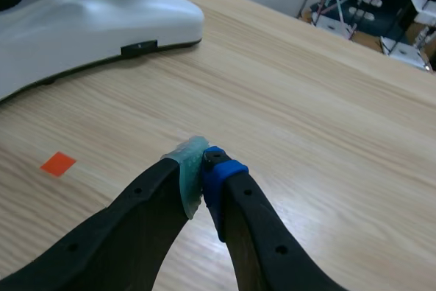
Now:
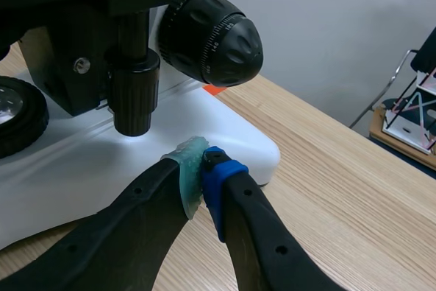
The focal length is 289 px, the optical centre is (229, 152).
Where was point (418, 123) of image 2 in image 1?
[339, 19]
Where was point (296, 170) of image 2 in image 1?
[222, 35]
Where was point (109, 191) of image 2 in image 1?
[83, 43]
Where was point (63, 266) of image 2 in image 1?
on the gripper
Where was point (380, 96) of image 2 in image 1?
[305, 0]
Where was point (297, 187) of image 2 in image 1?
[224, 44]
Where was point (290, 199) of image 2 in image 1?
[219, 52]
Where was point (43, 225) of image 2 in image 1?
[42, 71]
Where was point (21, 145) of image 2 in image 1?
[12, 1]
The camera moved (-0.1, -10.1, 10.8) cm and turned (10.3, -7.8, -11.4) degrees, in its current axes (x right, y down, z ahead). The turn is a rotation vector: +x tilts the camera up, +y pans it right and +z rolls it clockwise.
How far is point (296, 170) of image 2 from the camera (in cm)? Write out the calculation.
Same point in image 1: (222, 35)
Lens distortion: small
Corrected for the turn = (222, 35) rotated by (-10.3, 7.8, 11.4) degrees = (278, 95)
Shift in y = 95 - 170 = -75 px
Pixels from centre = 95 - 152 = -57 px
Depth = (focal length * move down - pixels from centre * move ahead) / shift = (289 * (-10.1) - (-57) * 10.8) / (-75) = (-2918.9 - (-615.6)) / (-75) = -2303.3 / (-75) = 30.7 cm
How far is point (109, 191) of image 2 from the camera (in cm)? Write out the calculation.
Same point in image 1: (83, 43)
Lens distortion: small
Corrected for the turn = (83, 43) rotated by (-10.3, 7.8, 11.4) degrees = (152, 83)
Shift in y = 83 - 191 = -108 px
Pixels from centre = 83 - 152 = -69 px
Depth = (focal length * move down - pixels from centre * move ahead) / shift = (289 * (-10.1) - (-69) * 10.8) / (-108) = (-2918.9 - (-745.2)) / (-108) = -2173.7 / (-108) = 20.1 cm
